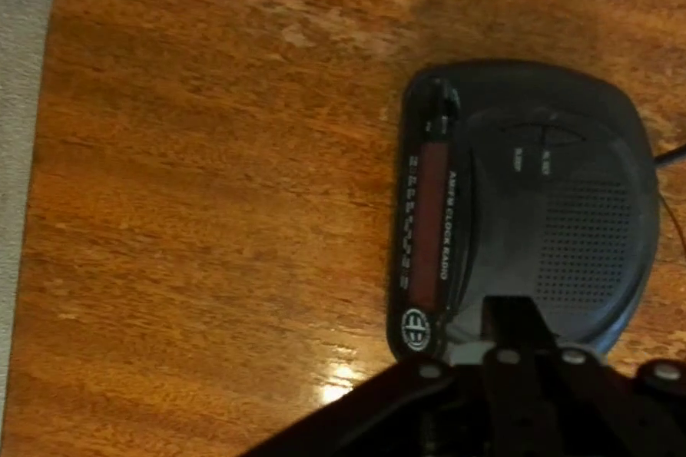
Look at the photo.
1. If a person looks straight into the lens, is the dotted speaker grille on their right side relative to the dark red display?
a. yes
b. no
b. no
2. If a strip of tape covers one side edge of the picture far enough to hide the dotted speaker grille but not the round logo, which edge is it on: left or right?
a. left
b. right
b. right
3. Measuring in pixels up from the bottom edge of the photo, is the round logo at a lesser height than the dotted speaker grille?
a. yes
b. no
a. yes
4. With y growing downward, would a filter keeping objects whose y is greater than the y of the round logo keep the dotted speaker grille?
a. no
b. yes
a. no
